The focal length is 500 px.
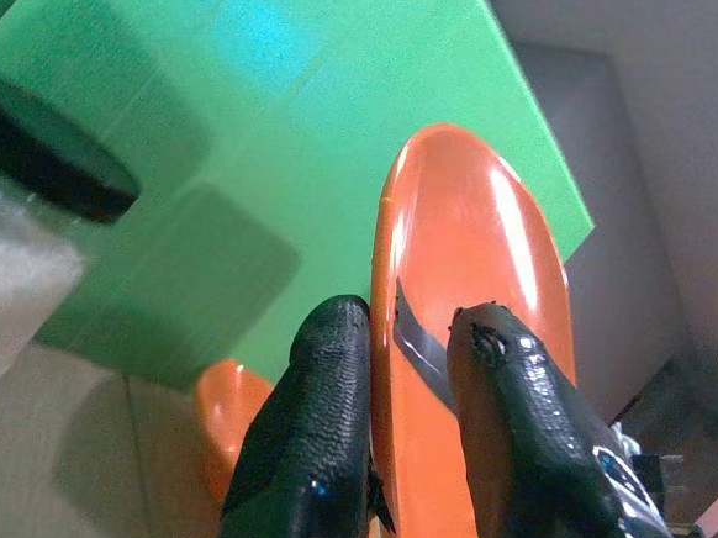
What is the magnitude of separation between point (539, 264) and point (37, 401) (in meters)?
0.343

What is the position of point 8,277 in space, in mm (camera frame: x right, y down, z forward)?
(-197, 5, 285)

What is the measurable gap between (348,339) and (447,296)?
105 millimetres

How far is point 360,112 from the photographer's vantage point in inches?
18.14

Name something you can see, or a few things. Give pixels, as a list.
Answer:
- black lid (49, 157)

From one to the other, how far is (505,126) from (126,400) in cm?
46.3

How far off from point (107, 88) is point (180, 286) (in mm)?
172

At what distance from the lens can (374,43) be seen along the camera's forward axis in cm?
43.4

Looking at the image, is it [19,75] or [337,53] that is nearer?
[19,75]

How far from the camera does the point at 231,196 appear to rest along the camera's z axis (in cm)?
43.9

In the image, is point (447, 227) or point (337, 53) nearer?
point (447, 227)

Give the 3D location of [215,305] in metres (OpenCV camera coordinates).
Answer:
(-0.135, 0.034, 0.476)

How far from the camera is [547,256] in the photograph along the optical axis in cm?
25.1

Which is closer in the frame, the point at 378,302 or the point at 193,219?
the point at 378,302

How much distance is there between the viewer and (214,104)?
0.399 m

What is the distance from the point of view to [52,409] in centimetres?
35.6

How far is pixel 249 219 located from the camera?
1.494 feet

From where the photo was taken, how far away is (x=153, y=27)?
35.6cm
